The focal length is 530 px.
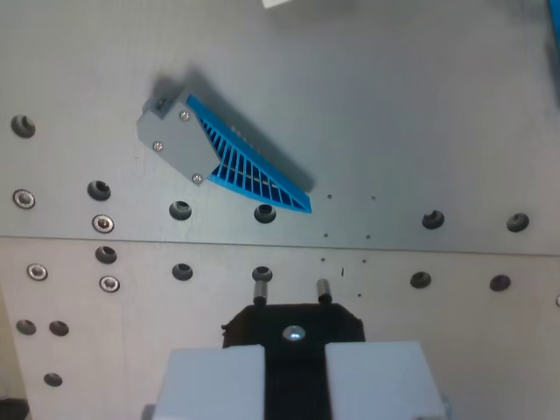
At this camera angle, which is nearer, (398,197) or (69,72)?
(69,72)

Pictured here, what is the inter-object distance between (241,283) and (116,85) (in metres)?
0.198

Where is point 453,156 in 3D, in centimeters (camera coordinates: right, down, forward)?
(13.5, -4.6, 42.0)

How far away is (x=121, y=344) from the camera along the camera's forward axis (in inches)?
19.99

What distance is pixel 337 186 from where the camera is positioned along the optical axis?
0.431 metres

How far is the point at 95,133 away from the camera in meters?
0.410

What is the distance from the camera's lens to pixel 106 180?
1.404ft

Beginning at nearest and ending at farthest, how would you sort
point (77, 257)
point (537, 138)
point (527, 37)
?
1. point (527, 37)
2. point (537, 138)
3. point (77, 257)

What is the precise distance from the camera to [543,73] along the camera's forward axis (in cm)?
39.2

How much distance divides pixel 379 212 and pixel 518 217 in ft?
0.381

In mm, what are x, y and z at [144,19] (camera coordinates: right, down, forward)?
(-96, -136, 371)

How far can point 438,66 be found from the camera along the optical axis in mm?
388

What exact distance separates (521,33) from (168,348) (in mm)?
401

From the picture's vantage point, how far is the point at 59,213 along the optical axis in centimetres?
44.2

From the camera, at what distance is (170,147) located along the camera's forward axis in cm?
37.2

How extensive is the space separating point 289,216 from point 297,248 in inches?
1.30

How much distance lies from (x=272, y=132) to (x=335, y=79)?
62 millimetres

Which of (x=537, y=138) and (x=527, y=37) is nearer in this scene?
(x=527, y=37)

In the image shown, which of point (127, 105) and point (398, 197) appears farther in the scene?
point (398, 197)

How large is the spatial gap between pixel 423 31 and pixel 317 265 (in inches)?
8.16

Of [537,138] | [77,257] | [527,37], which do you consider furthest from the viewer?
[77,257]

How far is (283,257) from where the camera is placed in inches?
18.23

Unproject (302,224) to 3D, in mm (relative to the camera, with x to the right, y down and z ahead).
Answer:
(17, 8, 447)
